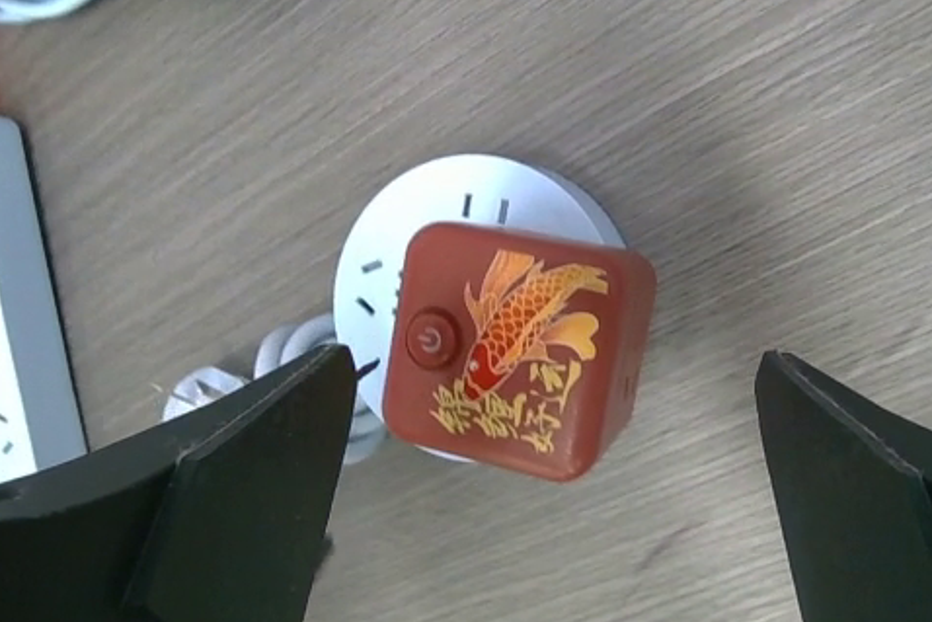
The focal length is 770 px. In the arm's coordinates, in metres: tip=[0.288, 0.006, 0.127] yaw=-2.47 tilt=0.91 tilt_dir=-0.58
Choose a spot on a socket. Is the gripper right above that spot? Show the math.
Socket: at (2, 338)
Spot straight below the gripper: (598, 350)
Gap right in the image ~ -0.291 m
Gap up in the image ~ -0.018 m
Image right, in the arm's axes = (cos(yaw), sin(yaw)) = (cos(-2.47), sin(-2.47)) = (-0.783, -0.622)
Image up, in the arm's axes = (-sin(yaw), cos(yaw)) = (0.622, -0.783)
Move = gap right * image right + gap up * image up = -0.291 * (-0.783, -0.622) + (-0.018) * (0.622, -0.783) = (0.217, 0.195) m
Goal = tip + move = (0.288, 0.006) + (0.217, 0.195) = (0.505, 0.201) m
Length of the move = sqrt(0.217**2 + 0.195**2) = 0.292 m
Lined up (within 0.02 m)? 0.292 >= 0.02, so no
